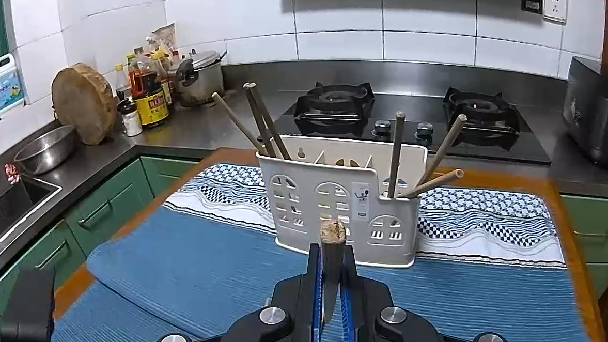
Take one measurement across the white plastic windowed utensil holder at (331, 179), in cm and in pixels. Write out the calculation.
Real span ≈ 18.3 cm
Opposite edges: (267, 193), (418, 207)
Span in the image = sqrt((418 - 267)^2 + (207 - 193)^2) = 152 px
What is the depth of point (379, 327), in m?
0.074
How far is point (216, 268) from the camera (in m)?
0.405
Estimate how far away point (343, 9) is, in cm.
102.2
